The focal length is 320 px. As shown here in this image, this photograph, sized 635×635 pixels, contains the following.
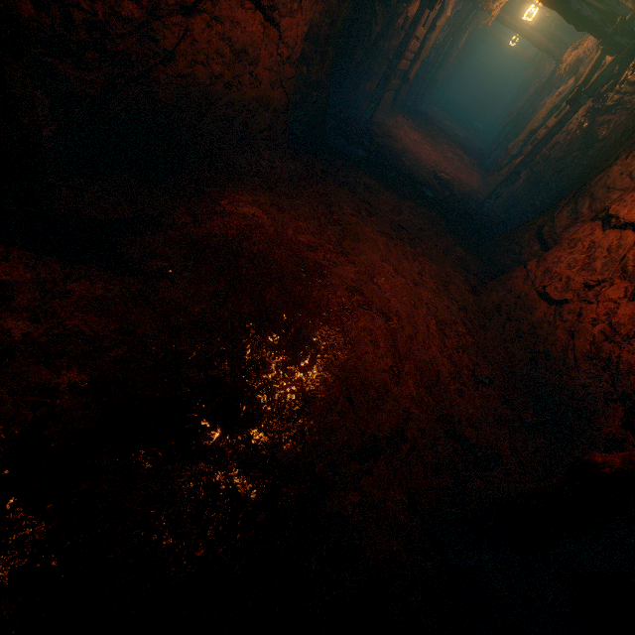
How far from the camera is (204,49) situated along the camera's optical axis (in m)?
3.57

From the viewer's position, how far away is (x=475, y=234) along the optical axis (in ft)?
23.7

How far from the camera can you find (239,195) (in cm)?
387

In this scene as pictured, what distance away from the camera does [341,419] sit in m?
2.75

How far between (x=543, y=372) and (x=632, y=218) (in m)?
2.10

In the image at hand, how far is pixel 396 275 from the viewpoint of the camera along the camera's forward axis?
4.54 meters

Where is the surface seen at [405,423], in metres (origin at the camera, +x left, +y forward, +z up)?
(-0.80, 2.89, -0.96)

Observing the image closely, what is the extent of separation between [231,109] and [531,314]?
196 inches

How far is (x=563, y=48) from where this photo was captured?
1074 centimetres

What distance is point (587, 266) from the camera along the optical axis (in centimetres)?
403

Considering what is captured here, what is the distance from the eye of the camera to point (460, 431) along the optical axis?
10.2 ft

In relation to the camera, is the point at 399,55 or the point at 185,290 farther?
the point at 399,55

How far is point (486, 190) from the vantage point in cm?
1053

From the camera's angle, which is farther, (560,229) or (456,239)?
(456,239)

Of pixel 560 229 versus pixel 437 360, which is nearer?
pixel 437 360

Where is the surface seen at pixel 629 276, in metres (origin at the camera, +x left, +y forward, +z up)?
(-3.49, 3.55, 0.46)

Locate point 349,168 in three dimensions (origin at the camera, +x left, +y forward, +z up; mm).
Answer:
(-623, 6137, 2886)

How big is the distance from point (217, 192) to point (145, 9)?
156 centimetres

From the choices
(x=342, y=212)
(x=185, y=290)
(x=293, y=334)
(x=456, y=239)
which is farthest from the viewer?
(x=456, y=239)

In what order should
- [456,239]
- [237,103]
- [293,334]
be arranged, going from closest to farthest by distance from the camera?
[293,334], [237,103], [456,239]

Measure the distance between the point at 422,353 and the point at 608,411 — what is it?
6.02 ft

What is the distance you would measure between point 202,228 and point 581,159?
798cm

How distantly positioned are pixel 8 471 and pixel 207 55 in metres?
4.33
